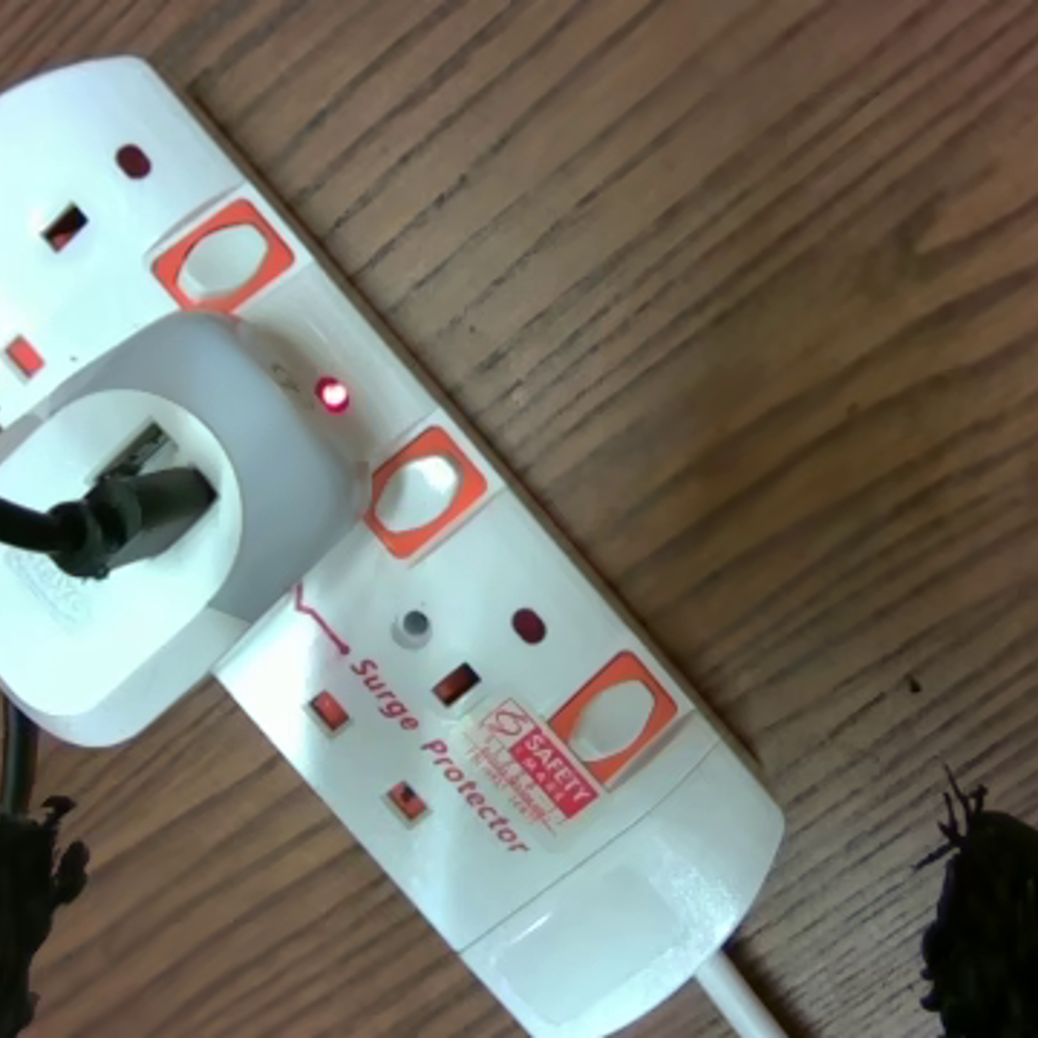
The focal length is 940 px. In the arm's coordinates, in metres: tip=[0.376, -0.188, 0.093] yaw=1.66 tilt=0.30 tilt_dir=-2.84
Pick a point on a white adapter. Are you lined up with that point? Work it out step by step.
White adapter: pixel (108, 650)
Spot straight below the gripper: (531, 652)
Offset right in the image ≈ -0.063 m
Offset up in the image ≈ 0.008 m
Image right, in the arm's axes = (cos(yaw), sin(yaw)) = (cos(1.66), sin(1.66)) = (-0.089, 0.996)
Image up, in the arm's axes = (-sin(yaw), cos(yaw)) = (-0.996, -0.089)
Move = offset right × image right + offset up × image up = -0.063 × (-0.089, 0.996) + 0.008 × (-0.996, -0.089) = (-0.002, -0.063) m
Goal = tip + move = (0.376, -0.188) + (-0.002, -0.063) = (0.374, -0.251) m
Length of the move = √((-0.002)² + (-0.063)²) = 0.063 m
Lined up (within 0.02 m)? 0.063 ≥ 0.02, so no
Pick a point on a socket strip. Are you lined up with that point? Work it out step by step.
Socket strip: pixel (511, 719)
Spot straight below the gripper: (531, 652)
Offset right in the image ≈ -0.003 m
Offset up in the image ≈ -0.013 m
Image right, in the arm's axes = (cos(yaw), sin(yaw)) = (cos(1.66), sin(1.66)) = (-0.089, 0.996)
Image up, in the arm's axes = (-sin(yaw), cos(yaw)) = (-0.996, -0.089)
Move = offset right × image right + offset up × image up = -0.003 × (-0.089, 0.996) + (-0.013) × (-0.996, -0.089) = (0.013, -0.002) m
Goal = tip + move = (0.376, -0.188) + (0.013, -0.002) = (0.389, -0.190) m
Length of the move = √(0.013² + (-0.002)²) = 0.013 m
Lined up (within 0.02 m)? 0.013 < 0.02, so yes
